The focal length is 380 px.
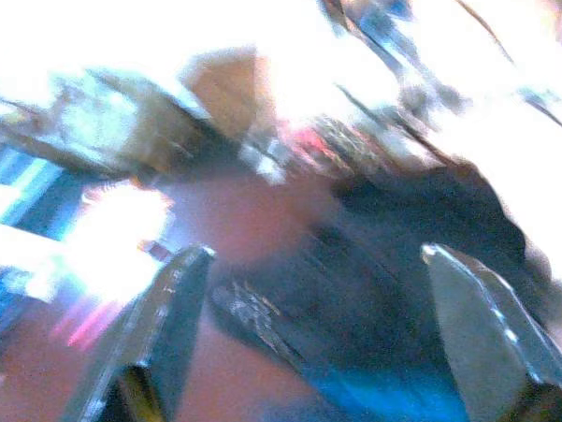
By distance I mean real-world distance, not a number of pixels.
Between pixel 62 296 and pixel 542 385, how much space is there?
3.169 feet

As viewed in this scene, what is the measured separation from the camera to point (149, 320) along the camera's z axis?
7.5 cm

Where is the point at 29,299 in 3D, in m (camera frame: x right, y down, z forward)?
(-0.580, 0.205, 0.889)

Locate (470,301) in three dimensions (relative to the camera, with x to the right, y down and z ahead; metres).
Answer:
(0.042, 0.020, 0.084)

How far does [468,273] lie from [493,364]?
21mm

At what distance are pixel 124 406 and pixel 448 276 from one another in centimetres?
7.9

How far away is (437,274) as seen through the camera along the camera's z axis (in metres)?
0.106

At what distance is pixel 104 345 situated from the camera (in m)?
0.070

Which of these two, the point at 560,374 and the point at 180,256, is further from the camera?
the point at 180,256

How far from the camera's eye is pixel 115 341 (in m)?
0.070

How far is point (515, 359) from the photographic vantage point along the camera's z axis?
67 mm

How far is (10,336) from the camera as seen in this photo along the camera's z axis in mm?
837

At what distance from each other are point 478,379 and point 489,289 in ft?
0.064

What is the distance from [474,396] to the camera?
83mm

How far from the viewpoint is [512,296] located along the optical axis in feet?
0.262

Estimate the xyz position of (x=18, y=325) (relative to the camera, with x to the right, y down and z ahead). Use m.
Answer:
(-0.578, 0.251, 0.850)

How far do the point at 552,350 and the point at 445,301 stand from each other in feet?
0.110

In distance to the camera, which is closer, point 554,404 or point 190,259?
point 554,404

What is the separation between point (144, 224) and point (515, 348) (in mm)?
792

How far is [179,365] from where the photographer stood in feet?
0.267
